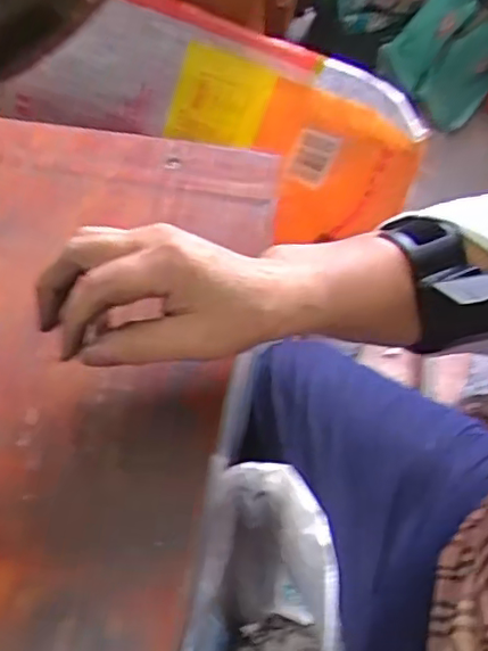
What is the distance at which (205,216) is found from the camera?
1.501ft

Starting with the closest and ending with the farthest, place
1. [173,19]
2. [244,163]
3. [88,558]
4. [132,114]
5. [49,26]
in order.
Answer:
[49,26] < [88,558] < [244,163] < [173,19] < [132,114]

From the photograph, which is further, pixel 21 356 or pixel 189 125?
pixel 189 125

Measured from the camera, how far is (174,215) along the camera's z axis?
0.46m

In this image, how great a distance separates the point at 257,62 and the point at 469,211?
0.51m

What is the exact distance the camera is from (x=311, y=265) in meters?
0.36

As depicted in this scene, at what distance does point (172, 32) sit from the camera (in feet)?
2.69

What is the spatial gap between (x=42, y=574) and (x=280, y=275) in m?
0.19

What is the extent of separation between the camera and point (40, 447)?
36.0 centimetres

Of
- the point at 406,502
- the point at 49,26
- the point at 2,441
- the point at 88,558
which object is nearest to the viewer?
the point at 49,26

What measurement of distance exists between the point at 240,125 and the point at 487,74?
0.96m

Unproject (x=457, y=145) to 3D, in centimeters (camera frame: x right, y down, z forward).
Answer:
(45.9, -38.5, 154.7)

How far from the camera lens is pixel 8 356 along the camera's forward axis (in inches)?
15.71

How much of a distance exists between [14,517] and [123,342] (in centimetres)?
11.4

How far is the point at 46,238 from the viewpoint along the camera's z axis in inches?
17.71

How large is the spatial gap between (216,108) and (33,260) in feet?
1.61

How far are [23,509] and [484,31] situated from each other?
1.56m

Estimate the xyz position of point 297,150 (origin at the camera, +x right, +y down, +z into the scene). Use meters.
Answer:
(0.066, -0.218, 0.885)

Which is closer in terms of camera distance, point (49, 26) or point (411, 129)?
point (49, 26)

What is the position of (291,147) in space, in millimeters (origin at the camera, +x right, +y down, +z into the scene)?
(62, -235, 934)

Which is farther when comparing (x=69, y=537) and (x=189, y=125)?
(x=189, y=125)

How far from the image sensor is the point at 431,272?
14.92 inches

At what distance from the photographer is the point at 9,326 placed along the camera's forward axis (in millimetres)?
411
